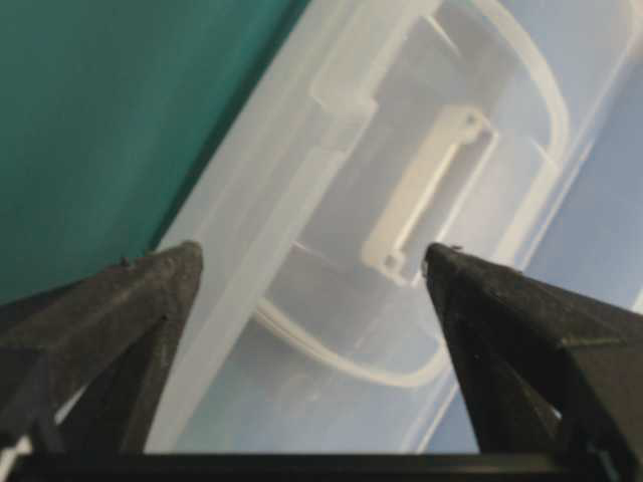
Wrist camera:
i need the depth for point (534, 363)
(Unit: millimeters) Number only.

101

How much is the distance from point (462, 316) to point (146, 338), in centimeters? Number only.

7.0

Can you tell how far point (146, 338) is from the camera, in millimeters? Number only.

139

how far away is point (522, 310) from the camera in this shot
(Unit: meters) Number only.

0.108

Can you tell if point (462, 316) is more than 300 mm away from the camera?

nope

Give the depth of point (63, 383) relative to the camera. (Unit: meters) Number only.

0.095

